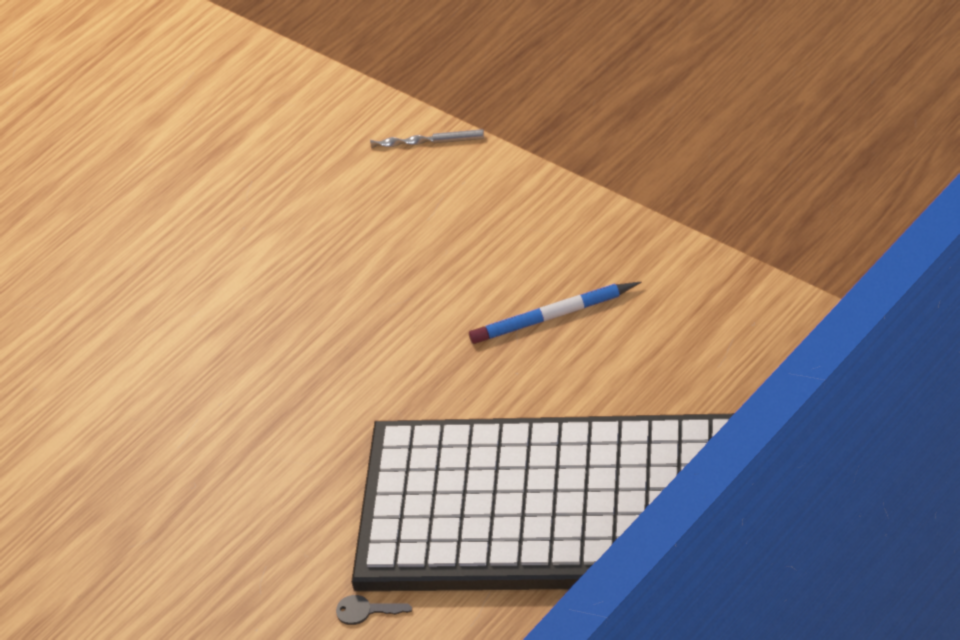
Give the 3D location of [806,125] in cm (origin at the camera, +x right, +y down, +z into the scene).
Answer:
(38.9, -23.1, 292.9)

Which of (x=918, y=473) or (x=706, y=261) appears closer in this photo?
(x=918, y=473)

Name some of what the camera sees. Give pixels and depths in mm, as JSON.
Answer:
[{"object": "pen", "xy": [549, 312], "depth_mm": 1642}]

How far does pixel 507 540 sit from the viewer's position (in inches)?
59.26

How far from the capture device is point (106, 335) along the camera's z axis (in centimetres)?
169.0

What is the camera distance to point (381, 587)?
150.3 cm

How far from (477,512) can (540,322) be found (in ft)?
0.58

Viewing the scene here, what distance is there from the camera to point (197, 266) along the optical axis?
5.665 ft

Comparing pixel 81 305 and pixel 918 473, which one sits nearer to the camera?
pixel 918 473

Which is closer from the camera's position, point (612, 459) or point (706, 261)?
point (612, 459)

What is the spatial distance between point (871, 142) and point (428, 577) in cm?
152.9

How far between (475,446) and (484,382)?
0.07 m

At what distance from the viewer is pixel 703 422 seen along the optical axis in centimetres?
154.7

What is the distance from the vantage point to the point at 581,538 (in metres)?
1.50

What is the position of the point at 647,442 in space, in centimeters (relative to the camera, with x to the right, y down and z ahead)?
(10.5, 7.7, 154.6)

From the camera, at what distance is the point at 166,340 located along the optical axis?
1.68 metres

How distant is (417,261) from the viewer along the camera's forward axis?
1703mm

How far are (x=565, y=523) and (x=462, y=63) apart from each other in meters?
1.64
